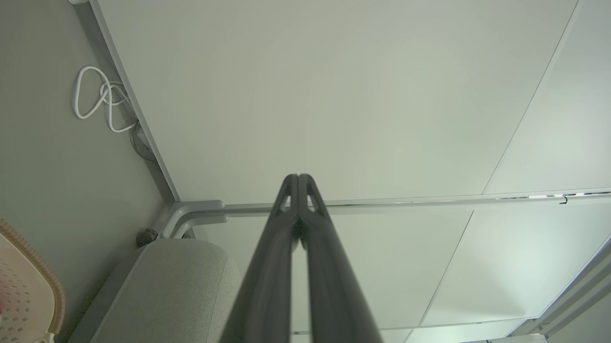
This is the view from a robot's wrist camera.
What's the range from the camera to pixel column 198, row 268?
57.3 cm.
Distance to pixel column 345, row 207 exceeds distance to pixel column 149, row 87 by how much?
27.5 cm.
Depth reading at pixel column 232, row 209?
92.5 cm.
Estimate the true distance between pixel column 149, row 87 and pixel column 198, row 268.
51.4 cm.
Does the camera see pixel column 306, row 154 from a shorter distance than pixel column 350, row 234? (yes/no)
Yes.
